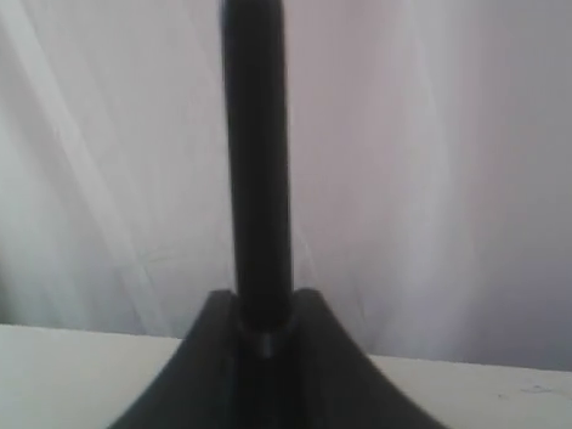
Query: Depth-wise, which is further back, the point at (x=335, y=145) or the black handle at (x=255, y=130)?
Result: the point at (x=335, y=145)
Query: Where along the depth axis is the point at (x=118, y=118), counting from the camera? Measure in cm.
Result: 85 centimeters
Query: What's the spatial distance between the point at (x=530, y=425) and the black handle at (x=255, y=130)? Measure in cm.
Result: 52 centimeters
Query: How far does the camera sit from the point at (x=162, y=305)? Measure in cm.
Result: 99 centimeters
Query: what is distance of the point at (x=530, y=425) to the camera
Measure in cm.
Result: 52 centimeters
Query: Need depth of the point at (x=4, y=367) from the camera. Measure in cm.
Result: 90 centimeters
